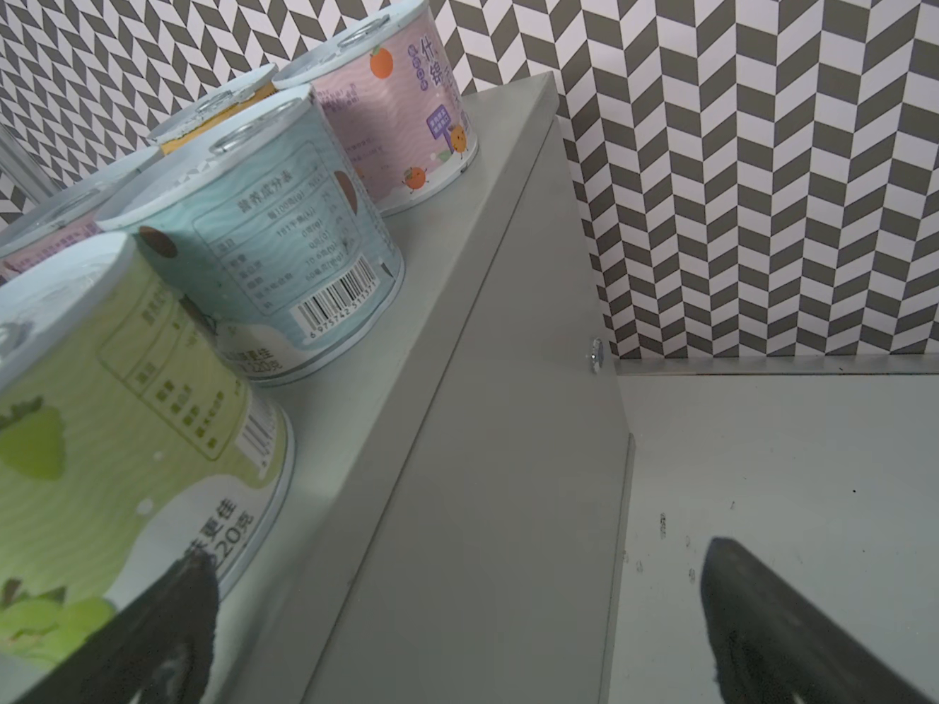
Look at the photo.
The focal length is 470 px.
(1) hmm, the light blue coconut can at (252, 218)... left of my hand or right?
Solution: Left.
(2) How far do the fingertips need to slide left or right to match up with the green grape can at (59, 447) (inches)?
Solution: That's 2.4 inches left.
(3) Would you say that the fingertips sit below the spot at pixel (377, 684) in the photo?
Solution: No.
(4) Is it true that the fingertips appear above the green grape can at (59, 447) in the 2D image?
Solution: No.
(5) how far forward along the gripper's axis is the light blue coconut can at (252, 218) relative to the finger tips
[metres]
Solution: Around 0.057 metres forward.
